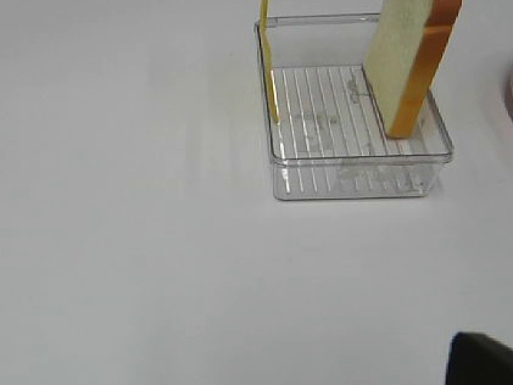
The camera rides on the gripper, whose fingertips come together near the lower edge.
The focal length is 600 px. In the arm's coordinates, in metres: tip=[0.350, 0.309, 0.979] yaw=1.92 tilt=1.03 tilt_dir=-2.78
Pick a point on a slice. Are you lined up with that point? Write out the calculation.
Slice: at (422, 3)
Where the gripper would land, going straight down: below the picture
Offset right in the picture ≈ 0.163 m
Offset up in the picture ≈ 0.354 m
Picture right, in the arm's axes = (cos(yaw), sin(yaw)) = (cos(1.92), sin(1.92)) = (-0.342, 0.940)
Picture up, in the arm's axes = (-sin(yaw), cos(yaw)) = (-0.940, -0.342)
Move = offset right * picture right + offset up * picture up = 0.163 * (-0.342, 0.940) + 0.354 * (-0.940, -0.342) = (-0.389, 0.032) m
Target = tip + move = (0.350, 0.309) + (-0.389, 0.032) = (-0.039, 0.341) m
Length of the move = sqrt((-0.389)^2 + 0.032^2) = 0.390 m
Lined up (within 0.02 m)? 0.390 >= 0.02, so no
